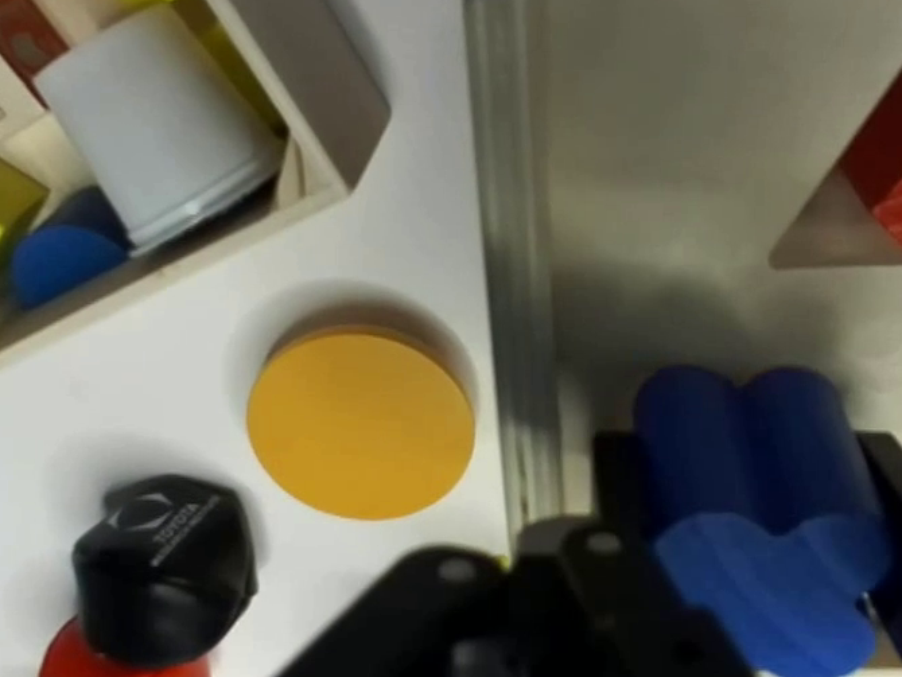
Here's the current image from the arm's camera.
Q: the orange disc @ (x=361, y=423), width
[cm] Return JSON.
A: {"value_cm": 7}
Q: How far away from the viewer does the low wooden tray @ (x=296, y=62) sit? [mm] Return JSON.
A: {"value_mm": 223}
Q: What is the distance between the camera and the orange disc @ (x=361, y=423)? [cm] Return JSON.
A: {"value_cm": 31}
